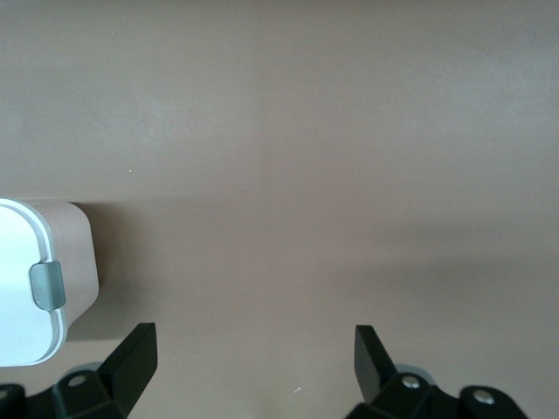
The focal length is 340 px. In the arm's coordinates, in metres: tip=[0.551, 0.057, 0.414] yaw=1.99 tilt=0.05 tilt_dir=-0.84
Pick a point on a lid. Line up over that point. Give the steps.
Lid: at (31, 285)
Spot straight below the gripper: (284, 214)
Offset right in the image ≈ -0.328 m
Offset up in the image ≈ -0.070 m
Image right, in the arm's axes = (cos(yaw), sin(yaw)) = (cos(1.99), sin(1.99)) = (-0.407, 0.913)
Image up, in the arm's axes = (-sin(yaw), cos(yaw)) = (-0.913, -0.407)
Move = offset right × image right + offset up × image up = -0.328 × (-0.407, 0.913) + (-0.070) × (-0.913, -0.407) = (0.197, -0.271) m
New position = tip + move = (0.551, 0.057) + (0.197, -0.271) = (0.748, -0.214) m
Distance to move = √(0.197² + (-0.271)²) = 0.335 m
Lined up before the move (within 0.02 m)? 0.335 ≥ 0.02, so no
